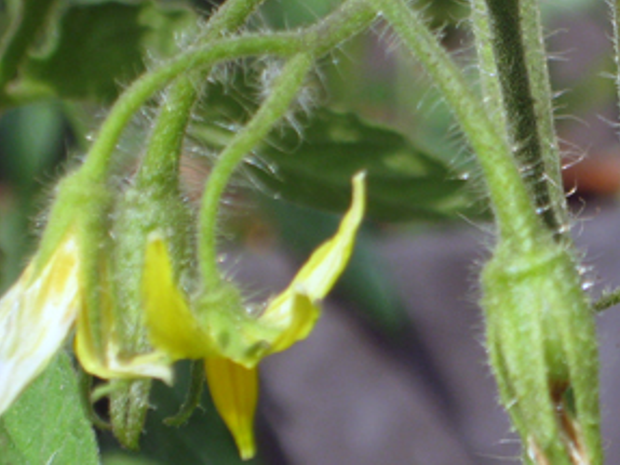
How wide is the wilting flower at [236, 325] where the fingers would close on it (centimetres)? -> ~1.9 centimetres
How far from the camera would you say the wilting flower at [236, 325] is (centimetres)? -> ~15.2 centimetres
